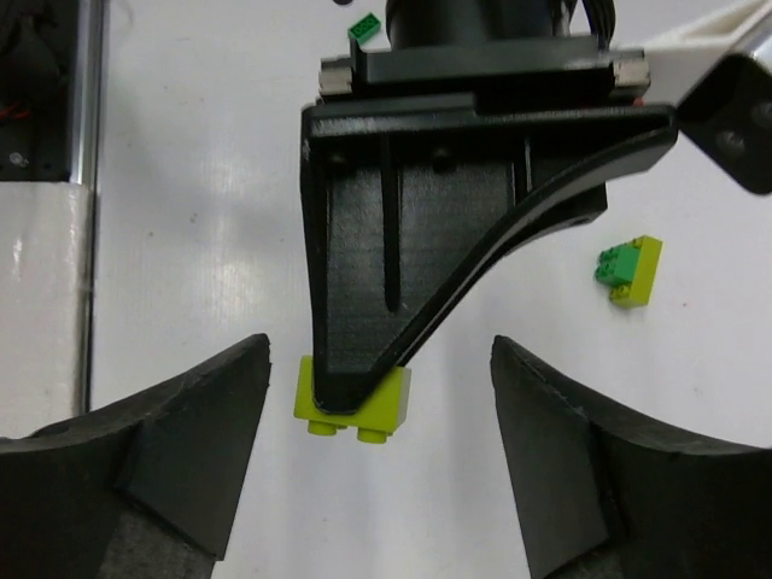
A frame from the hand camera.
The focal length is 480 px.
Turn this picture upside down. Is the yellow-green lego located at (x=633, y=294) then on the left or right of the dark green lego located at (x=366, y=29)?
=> left
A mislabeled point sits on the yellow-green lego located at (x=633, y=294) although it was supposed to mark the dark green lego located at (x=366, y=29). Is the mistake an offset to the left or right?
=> right
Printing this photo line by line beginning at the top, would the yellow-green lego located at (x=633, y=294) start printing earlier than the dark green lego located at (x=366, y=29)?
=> no
